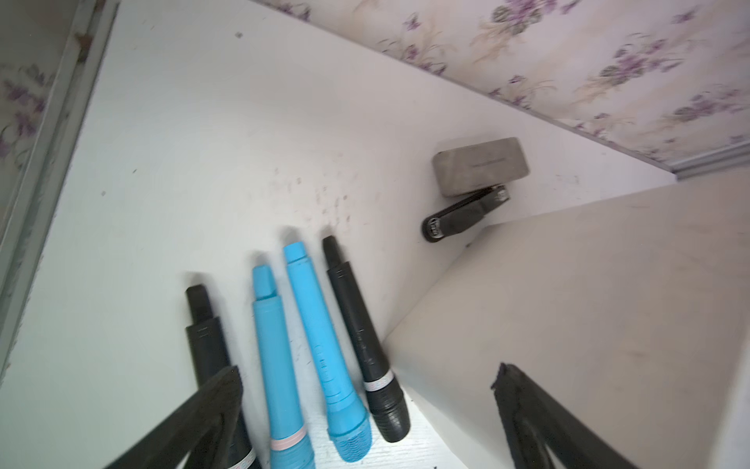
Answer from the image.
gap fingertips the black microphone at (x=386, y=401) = 25.4 centimeters
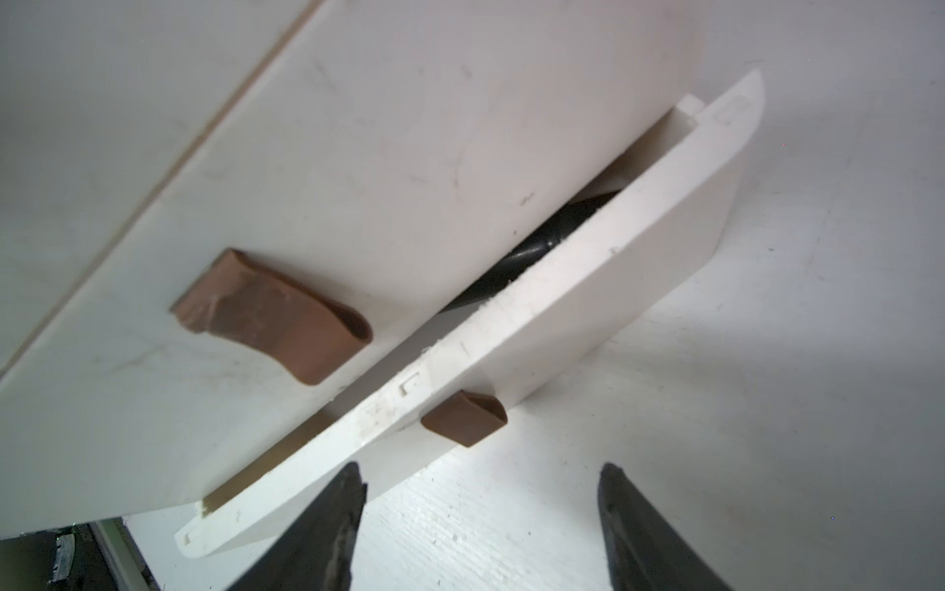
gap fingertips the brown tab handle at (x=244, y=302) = 7.4 centimeters
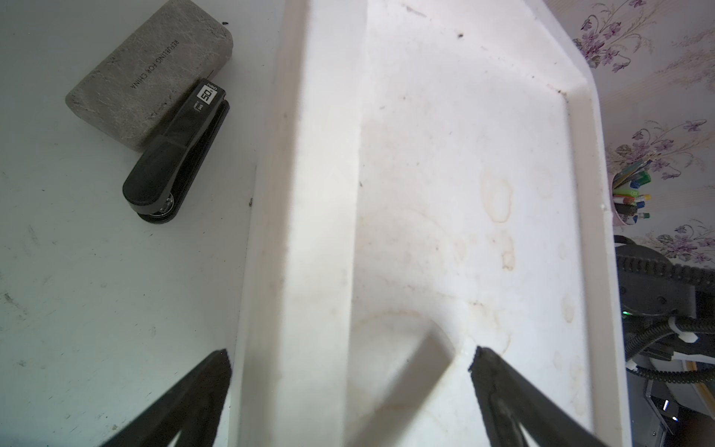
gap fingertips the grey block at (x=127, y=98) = 30.8 centimeters
